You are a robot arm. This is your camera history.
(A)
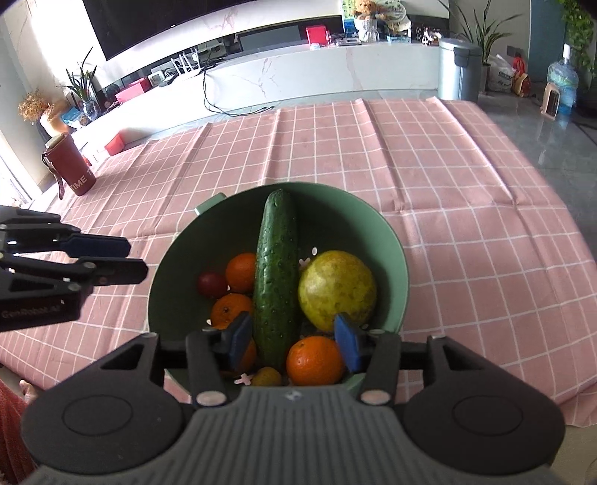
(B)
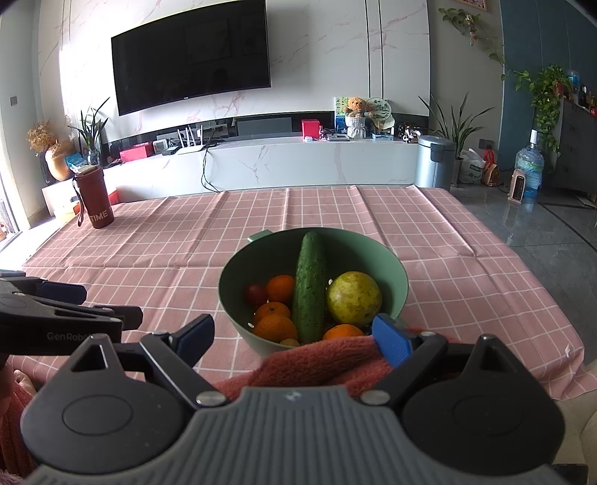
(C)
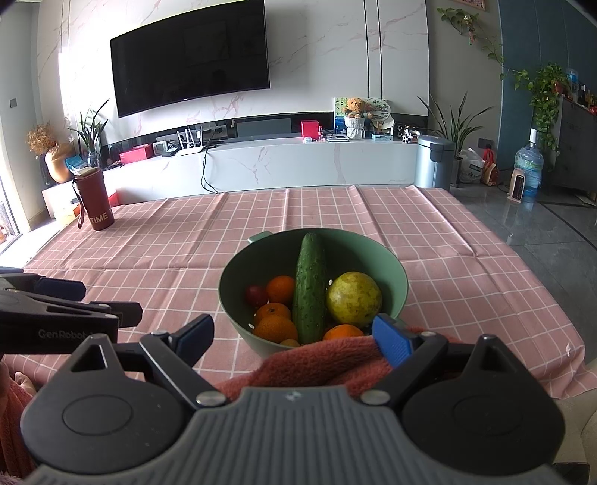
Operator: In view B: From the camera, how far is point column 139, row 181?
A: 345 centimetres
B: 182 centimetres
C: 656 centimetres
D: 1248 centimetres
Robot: B
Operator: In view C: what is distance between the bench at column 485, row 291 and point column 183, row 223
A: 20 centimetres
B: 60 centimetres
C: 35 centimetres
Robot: B
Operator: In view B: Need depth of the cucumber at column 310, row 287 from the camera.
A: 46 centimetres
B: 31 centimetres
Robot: B
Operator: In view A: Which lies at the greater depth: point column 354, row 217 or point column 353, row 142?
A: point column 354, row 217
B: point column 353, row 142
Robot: B
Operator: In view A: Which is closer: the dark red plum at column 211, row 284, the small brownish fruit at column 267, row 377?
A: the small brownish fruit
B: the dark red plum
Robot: A
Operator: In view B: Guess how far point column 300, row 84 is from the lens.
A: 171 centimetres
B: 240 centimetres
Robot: A
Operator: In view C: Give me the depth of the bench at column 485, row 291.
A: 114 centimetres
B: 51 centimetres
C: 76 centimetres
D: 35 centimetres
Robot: D
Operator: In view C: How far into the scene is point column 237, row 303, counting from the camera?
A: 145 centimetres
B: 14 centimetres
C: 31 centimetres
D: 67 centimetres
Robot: C
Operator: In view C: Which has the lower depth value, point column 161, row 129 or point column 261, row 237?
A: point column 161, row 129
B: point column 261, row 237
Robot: B
